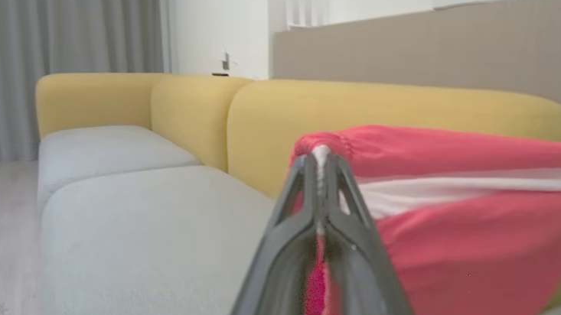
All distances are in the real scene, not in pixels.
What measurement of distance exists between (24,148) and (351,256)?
11.722 feet

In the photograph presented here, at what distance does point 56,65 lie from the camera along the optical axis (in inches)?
119.94

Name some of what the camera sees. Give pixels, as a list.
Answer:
- garment (480, 231)

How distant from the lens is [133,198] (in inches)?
42.19

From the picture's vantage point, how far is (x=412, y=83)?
3.486ft

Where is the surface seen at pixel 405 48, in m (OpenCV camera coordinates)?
(0.375, -0.327, 1.074)

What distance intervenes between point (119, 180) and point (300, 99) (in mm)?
633

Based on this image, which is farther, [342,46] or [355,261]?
[342,46]

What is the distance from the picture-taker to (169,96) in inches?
83.57

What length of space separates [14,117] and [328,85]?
283.9cm

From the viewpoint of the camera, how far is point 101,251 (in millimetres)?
784

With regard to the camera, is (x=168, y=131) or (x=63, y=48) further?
(x=63, y=48)

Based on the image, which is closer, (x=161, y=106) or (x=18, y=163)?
(x=161, y=106)

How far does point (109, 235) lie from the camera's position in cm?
84.7

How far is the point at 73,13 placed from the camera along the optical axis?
9.948ft

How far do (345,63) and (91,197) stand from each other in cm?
91.1

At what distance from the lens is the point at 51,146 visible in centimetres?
194.5

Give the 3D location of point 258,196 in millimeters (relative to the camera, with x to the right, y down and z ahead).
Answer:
(-62, 114, 1130)
